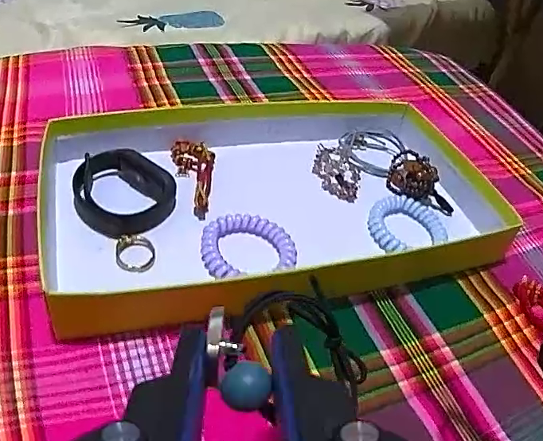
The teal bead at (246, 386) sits 11.4 centimetres from the camera.
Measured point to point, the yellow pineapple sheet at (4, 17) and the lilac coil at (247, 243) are 68.2 centimetres apart.
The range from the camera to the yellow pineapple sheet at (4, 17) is 67.7 centimetres.
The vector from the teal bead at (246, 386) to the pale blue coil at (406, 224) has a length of 22.5 centimetres.
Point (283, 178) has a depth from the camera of 32.9 centimetres.
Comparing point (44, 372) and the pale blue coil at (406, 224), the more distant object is the pale blue coil at (406, 224).
